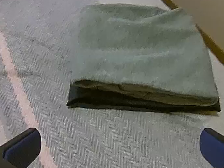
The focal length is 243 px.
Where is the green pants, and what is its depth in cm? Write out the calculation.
Location: (144, 50)
Opposite edges: (69, 54), (211, 62)
Size in pixels = sqrt((211 - 69)**2 + (62 - 54)**2) = 142 px
Physical size ~ 29.7 cm
Distance from the camera = focal length * physical size / size in pixels = 243 * 29.7 / 142 = 50.8 cm
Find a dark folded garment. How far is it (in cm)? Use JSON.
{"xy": [144, 101], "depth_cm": 47.3}
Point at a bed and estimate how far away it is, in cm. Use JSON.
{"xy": [95, 158], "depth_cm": 40.2}
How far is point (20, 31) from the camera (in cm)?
58.6
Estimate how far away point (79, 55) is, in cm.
45.4
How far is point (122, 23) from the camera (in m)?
0.536
